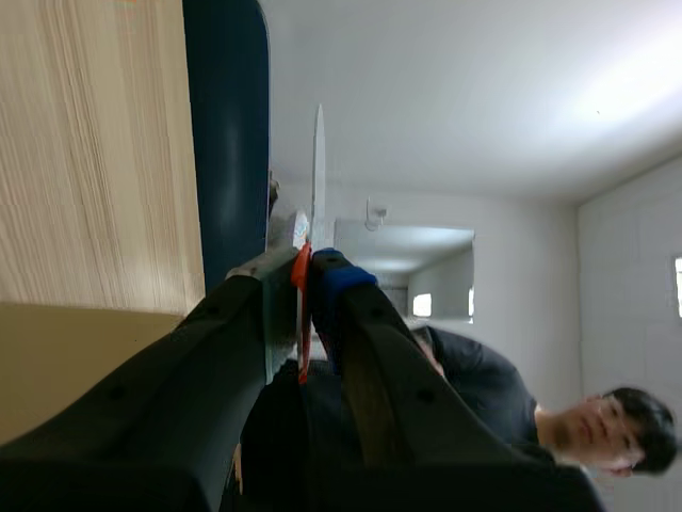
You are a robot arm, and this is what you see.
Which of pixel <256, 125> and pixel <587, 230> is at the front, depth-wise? Looks like pixel <256, 125>.
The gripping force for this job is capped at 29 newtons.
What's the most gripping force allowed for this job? The most gripping force allowed is 29 newtons.
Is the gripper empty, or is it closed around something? It is closed around something.
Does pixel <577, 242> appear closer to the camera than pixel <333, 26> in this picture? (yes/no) No
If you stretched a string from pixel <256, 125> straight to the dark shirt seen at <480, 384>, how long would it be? About 0.80 m apart.
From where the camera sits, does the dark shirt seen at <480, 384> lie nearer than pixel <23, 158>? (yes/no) No
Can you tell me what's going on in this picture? In a sideways view of a white-walled room, a dark gripper holds a thin, pale, pointed object with an orange part, near a light wood-grain surface and a dark blue object, while a person with dark hair and a dark shirt is in the background.
